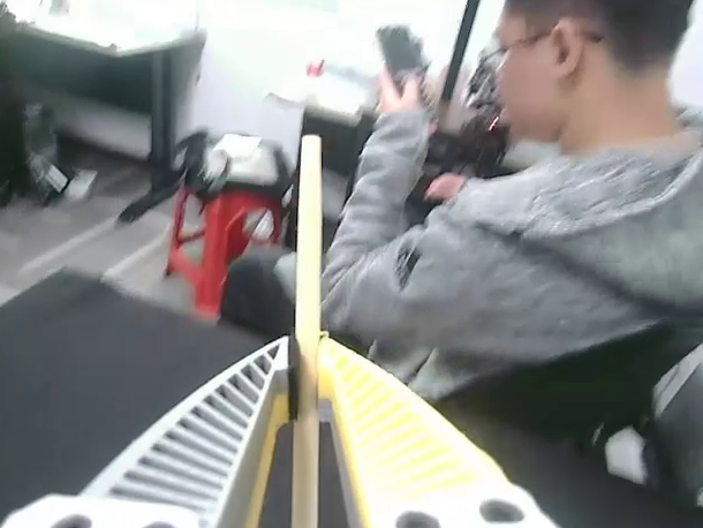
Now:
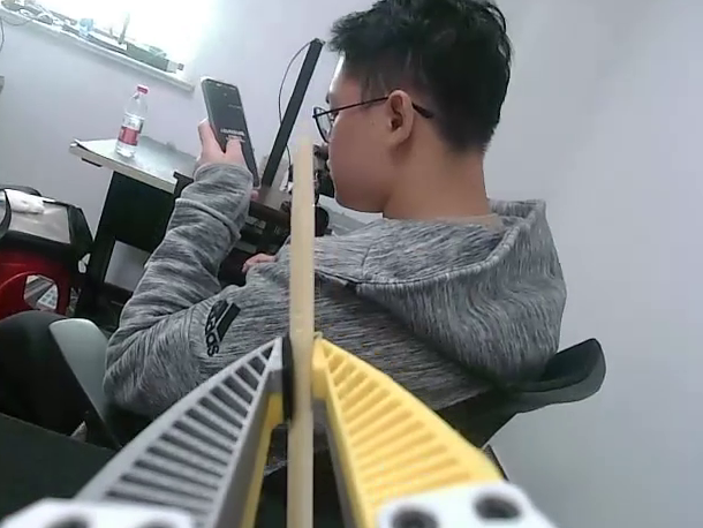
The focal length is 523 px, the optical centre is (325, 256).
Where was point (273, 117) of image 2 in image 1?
[450, 23]
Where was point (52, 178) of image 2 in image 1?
[254, 118]
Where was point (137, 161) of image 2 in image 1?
[324, 97]
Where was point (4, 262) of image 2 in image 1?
[229, 202]
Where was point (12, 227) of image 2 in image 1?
[232, 173]
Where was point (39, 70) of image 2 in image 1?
[232, 20]
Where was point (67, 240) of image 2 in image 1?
[274, 178]
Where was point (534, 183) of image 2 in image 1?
out of view
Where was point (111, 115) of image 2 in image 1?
[295, 53]
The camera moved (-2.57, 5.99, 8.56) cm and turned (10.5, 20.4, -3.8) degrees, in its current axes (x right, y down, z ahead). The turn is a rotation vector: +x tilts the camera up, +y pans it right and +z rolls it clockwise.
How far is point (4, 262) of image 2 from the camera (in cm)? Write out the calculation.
Same point in image 1: (229, 202)
Lens distortion: small
With the camera's turn undone = (229, 202) rotated by (-10.5, -20.4, 3.8) degrees = (15, 284)
Disparity in y = 284 - 262 = 22 px
Pixels from centre = 284 - 256 = 28 px
Depth = (focal length * move down - pixels from centre * move ahead) / disparity = (523 * 5.99 - 28 * 8.56) / 22 = (3132.77 - 239.68) / 22 = 2893.09 / 22 = 131.5 cm
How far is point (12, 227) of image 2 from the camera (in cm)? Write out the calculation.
Same point in image 1: (232, 173)
Lens distortion: small
With the camera's turn undone = (232, 173) rotated by (-10.5, -20.4, 3.8) degrees = (23, 252)
Disparity in y = 252 - 227 = 25 px
Pixels from centre = 252 - 256 = -4 px
Depth = (focal length * move down - pixels from centre * move ahead) / disparity = (523 * 5.99 - (-4) * 8.56) / 25 = (3132.77 - (-34.24)) / 25 = 3167.01 / 25 = 126.7 cm
